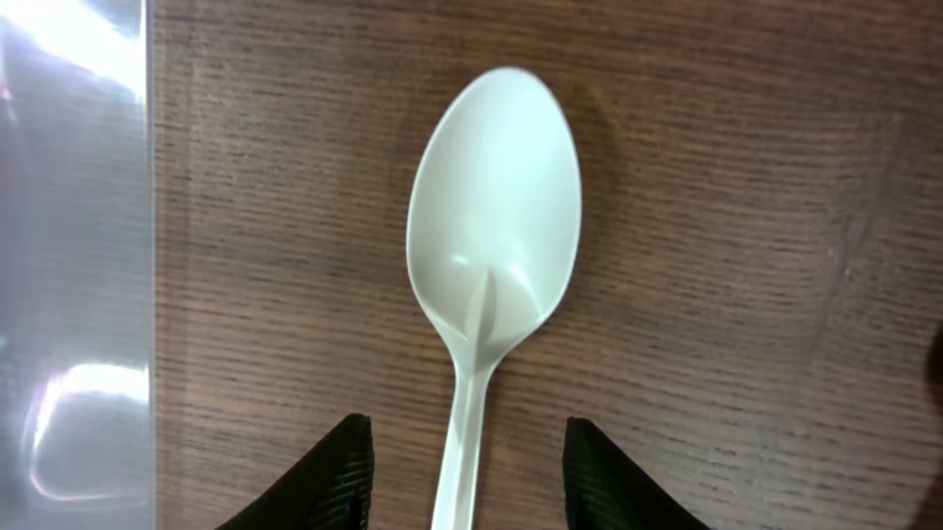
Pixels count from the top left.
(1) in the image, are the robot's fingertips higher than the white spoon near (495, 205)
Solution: no
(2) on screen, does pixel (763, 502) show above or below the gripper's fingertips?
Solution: below
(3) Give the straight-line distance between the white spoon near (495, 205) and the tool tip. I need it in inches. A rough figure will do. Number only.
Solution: 2
